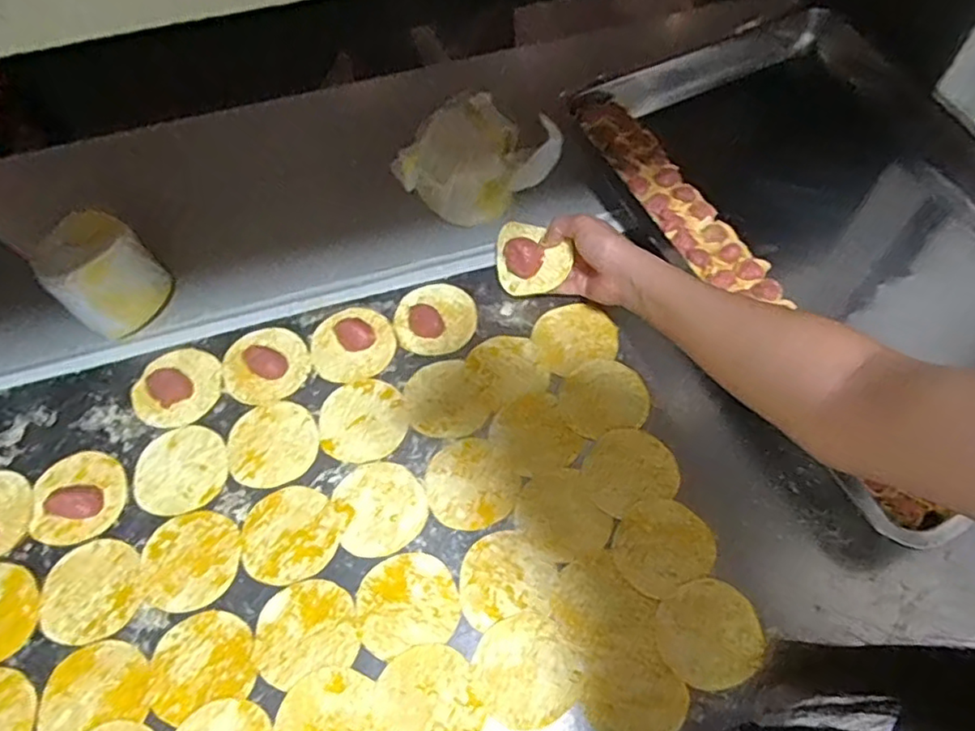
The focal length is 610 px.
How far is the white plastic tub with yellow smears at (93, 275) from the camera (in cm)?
59.5
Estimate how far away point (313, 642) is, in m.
0.490
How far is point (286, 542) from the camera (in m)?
0.524
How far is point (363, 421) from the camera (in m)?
0.569
